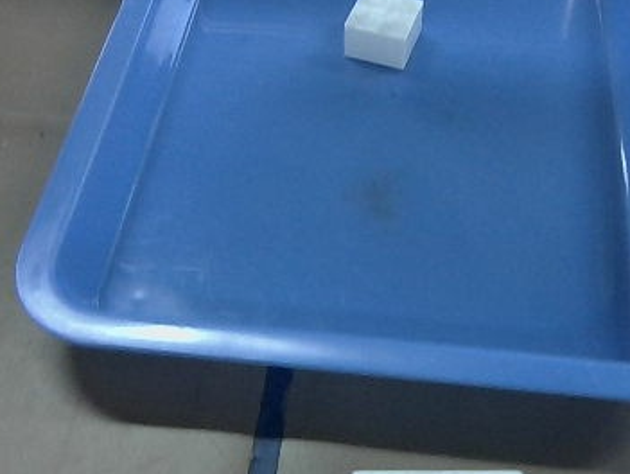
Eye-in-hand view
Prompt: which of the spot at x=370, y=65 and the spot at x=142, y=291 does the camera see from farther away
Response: spot at x=370, y=65

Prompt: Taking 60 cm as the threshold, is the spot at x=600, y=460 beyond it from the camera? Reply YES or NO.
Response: NO.

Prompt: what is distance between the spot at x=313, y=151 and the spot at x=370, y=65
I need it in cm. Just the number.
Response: 6.6

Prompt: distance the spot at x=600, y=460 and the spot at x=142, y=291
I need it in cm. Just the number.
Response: 19.0

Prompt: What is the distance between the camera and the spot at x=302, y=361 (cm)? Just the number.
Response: 28.4

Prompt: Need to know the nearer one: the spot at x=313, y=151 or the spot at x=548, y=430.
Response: spot at x=548, y=430

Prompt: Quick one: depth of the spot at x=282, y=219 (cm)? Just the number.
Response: 36.5

